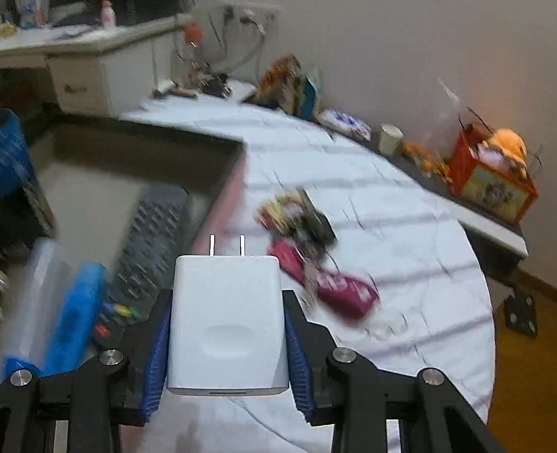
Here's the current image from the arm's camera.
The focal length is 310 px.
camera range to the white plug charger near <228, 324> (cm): 10.2
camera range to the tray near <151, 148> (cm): 28.9
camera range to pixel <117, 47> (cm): 76.3
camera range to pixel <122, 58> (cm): 80.4
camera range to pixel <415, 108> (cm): 101.0
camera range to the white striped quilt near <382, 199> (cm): 33.0
